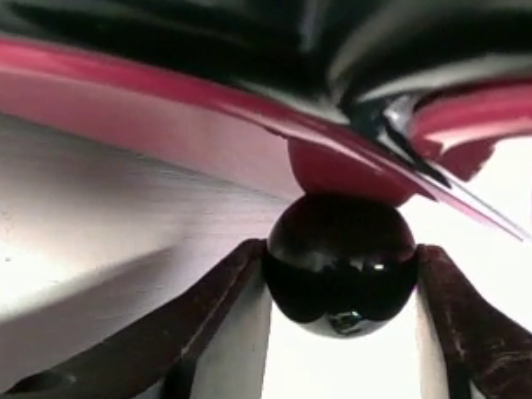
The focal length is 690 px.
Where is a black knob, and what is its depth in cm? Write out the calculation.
Position in the image: (339, 256)
Endpoints: (331, 336), (349, 197)
Size in the image = sqrt((349 - 331)**2 + (336 - 197)**2) = 140 px
True size ~ 2.7 cm
Depth = focal length * true size / size in the image = 690 * 2.7 / 140 = 13.3 cm
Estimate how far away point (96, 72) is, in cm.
6.3
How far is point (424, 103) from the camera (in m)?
0.064
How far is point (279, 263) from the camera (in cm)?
13.1
